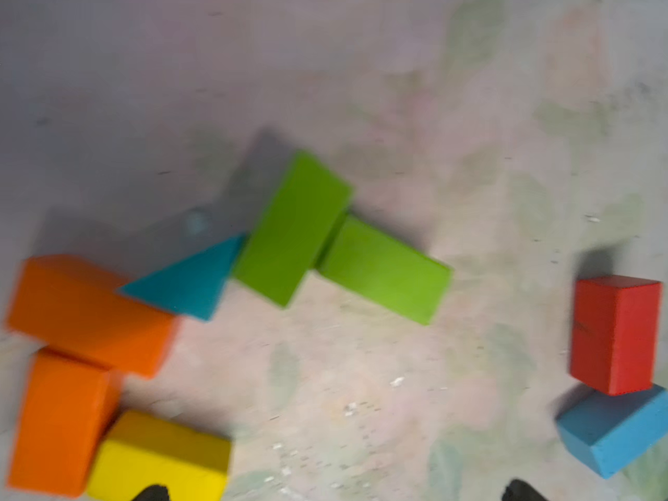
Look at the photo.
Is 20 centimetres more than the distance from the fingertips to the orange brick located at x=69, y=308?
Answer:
Yes.
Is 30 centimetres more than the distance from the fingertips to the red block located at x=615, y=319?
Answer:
Yes.
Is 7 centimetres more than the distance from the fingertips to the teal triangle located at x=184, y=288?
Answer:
No.
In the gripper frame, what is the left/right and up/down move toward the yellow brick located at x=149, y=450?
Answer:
8.5 centimetres to the left / 4.8 centimetres down.
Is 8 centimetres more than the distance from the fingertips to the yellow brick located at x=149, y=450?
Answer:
No.
